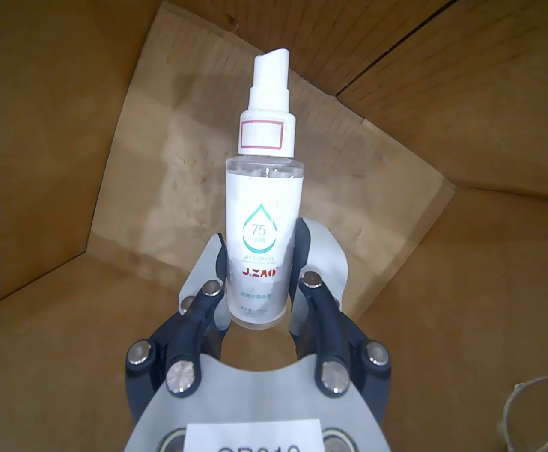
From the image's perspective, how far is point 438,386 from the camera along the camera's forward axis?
136mm

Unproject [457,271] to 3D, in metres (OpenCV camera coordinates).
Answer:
(0.155, 0.045, 0.163)

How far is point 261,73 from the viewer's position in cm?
8.3

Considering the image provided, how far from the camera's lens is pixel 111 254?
0.190 m

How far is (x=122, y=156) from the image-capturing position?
0.169 m

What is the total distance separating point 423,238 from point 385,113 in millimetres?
133

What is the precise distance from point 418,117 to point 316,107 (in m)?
0.075

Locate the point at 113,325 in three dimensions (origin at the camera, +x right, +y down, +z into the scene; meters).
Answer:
(-0.114, 0.078, 0.144)

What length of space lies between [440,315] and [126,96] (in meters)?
0.307

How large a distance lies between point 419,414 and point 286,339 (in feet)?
0.409

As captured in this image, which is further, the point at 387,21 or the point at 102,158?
the point at 102,158

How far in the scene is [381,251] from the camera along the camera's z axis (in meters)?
0.206

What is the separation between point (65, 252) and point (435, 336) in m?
0.307

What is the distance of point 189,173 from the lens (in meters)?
0.177

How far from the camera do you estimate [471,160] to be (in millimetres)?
137

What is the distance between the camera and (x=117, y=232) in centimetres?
18.6

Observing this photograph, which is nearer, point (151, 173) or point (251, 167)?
point (251, 167)

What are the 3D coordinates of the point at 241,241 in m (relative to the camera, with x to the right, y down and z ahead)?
(-0.013, 0.011, 0.094)

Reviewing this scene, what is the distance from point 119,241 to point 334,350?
0.666ft

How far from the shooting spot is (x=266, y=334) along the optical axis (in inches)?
8.35

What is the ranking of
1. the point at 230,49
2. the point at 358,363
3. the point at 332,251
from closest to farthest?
the point at 358,363
the point at 332,251
the point at 230,49

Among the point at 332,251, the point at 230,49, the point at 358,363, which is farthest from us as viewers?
the point at 230,49

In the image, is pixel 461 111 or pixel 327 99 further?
pixel 327 99
